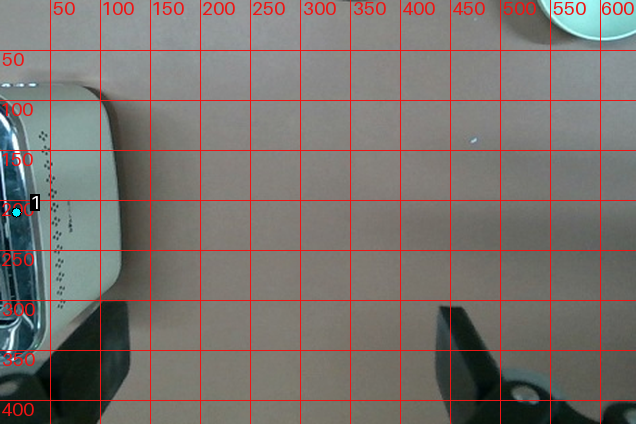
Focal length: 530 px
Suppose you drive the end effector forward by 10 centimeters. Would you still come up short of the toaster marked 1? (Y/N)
Y

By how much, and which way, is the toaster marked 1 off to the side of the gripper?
25.0 centimeters to the left

